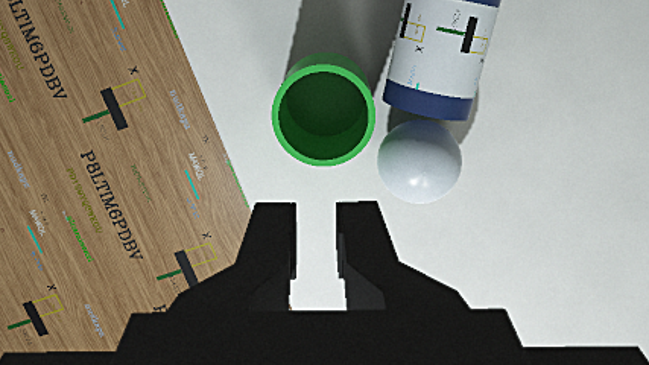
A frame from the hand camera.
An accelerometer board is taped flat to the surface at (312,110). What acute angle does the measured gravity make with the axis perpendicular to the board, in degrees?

Approx. 0°.

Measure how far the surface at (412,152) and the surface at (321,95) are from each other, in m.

Approx. 0.082 m.

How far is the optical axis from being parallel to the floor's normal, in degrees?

Approx. 18°.

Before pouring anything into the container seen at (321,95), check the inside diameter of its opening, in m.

Approx. 0.055 m.

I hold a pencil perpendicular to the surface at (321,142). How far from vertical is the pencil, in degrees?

Approx. 89°.

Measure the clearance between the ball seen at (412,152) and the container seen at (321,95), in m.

Approx. 0.015 m.

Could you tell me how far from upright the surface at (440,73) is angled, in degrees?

Approx. 88°.

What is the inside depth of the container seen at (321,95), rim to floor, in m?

Approx. 0.062 m.

